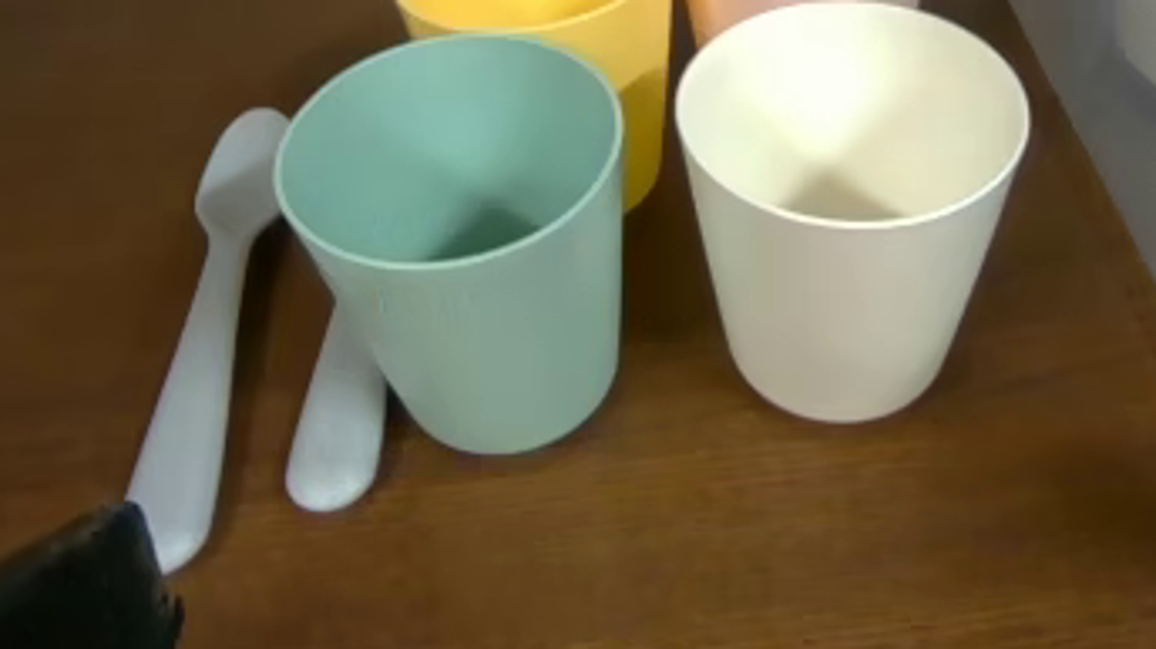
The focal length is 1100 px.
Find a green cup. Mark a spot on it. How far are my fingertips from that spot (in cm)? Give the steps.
Where the fingertips would meet: pixel (688, 557), depth ≈ 9.5 cm
Green cup: pixel (451, 149), depth ≈ 28.0 cm
Ahead = object depth - fingertip depth = 28.0 - 9.5 = 18.5 cm
Right of the fingertips ≈ -6.3 cm
Down from the fingertips ≈ -3.9 cm
Straight-line distance = √(ahead² + right² + down²) = √(18.5² + (-6.3)² + (-3.9)²) = 19.9 cm
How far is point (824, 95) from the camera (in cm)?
27.6
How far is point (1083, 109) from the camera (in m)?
0.34
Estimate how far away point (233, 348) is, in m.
0.30
